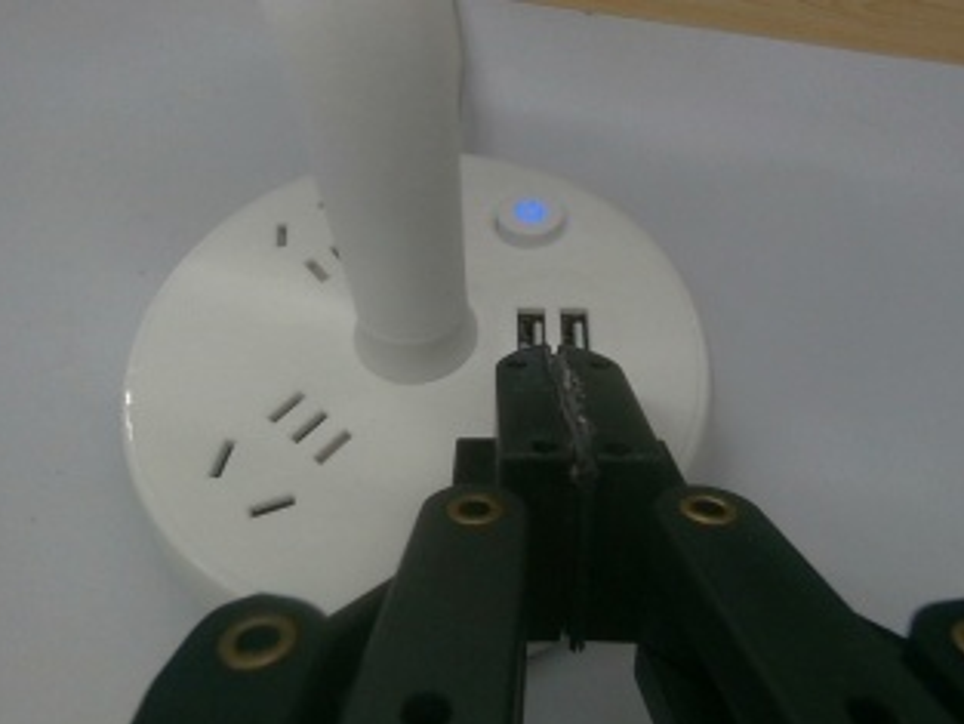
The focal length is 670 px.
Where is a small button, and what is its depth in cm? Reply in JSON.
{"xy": [528, 217], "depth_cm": 14.9}
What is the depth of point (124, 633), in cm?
12.9
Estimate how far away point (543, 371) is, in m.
0.097
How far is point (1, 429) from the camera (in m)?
0.155
